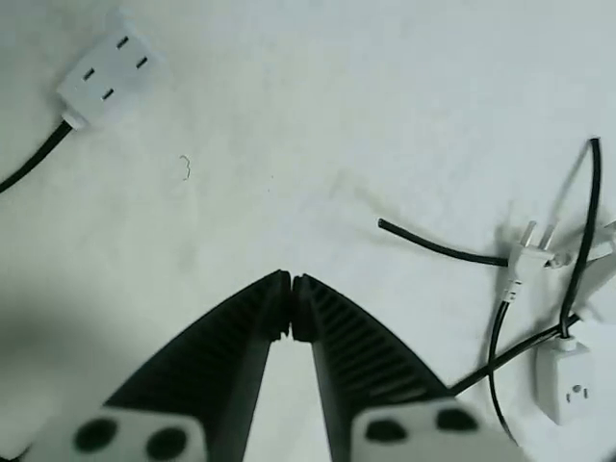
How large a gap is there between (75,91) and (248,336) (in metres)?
0.188

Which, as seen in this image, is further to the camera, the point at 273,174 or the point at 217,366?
the point at 273,174

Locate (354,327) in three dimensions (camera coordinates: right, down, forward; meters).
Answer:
(0.013, 0.025, 0.106)

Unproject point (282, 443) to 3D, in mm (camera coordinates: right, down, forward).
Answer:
(-12, 135, 271)

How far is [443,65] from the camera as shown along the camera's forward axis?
255mm

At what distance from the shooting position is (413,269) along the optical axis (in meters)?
0.264

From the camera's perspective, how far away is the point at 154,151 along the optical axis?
0.236 m

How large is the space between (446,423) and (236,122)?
19.8cm

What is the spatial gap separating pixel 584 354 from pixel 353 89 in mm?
215

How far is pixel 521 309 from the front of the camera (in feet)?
0.910

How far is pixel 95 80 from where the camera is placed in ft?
0.748

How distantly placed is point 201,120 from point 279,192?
2.26 inches

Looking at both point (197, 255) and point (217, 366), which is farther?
point (197, 255)

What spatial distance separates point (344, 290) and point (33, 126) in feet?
0.622

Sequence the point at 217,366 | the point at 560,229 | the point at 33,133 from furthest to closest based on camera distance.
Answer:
the point at 560,229 > the point at 33,133 > the point at 217,366

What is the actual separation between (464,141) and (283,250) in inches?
4.96

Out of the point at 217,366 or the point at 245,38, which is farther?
the point at 245,38

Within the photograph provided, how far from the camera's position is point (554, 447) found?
0.979 feet

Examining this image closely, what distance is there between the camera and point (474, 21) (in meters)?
0.255

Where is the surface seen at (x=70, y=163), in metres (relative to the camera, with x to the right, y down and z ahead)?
(-0.122, -0.032, 0.231)

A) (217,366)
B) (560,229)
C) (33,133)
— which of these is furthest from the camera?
(560,229)

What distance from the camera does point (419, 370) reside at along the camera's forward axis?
0.091 metres

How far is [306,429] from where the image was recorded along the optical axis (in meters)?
0.271
